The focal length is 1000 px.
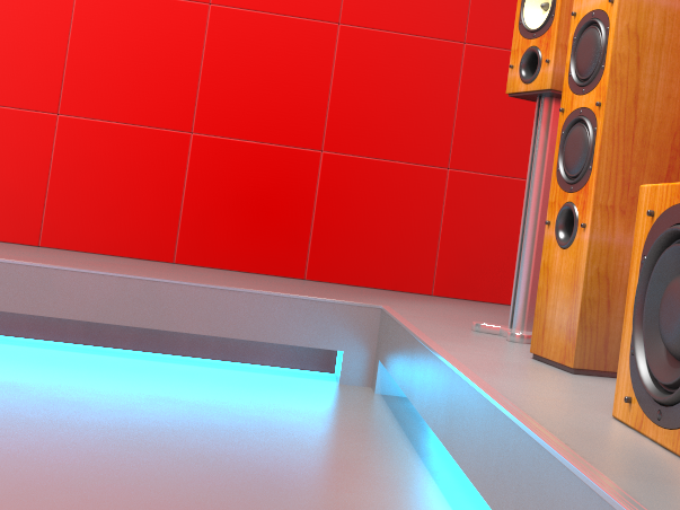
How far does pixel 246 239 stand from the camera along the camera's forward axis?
151 inches

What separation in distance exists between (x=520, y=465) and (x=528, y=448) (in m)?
0.04

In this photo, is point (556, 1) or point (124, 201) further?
point (124, 201)

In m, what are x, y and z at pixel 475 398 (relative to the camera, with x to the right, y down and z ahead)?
(0.23, 0.24, 1.69)

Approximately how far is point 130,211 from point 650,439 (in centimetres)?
274

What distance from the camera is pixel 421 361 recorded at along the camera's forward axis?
2.26 meters

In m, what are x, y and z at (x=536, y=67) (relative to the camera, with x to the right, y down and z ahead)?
(0.52, -0.50, 2.62)

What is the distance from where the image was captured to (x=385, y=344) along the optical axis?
2.90m

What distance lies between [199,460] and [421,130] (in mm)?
2176

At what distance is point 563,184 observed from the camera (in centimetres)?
213

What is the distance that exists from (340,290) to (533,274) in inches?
42.6

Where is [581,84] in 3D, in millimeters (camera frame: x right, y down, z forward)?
(512, -362, 2084)

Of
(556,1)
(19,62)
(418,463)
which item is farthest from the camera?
(19,62)

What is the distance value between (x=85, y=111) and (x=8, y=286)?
39.4 inches

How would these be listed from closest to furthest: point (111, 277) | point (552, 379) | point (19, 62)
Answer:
point (552, 379), point (111, 277), point (19, 62)

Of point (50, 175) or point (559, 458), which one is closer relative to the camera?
point (559, 458)

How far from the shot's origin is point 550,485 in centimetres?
123

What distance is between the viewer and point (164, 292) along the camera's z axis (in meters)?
3.04

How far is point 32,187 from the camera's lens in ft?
12.4

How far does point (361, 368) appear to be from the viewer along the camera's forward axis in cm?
309

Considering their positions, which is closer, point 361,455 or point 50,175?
point 361,455

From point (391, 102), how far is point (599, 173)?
1.95 meters

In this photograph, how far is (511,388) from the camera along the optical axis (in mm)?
1704
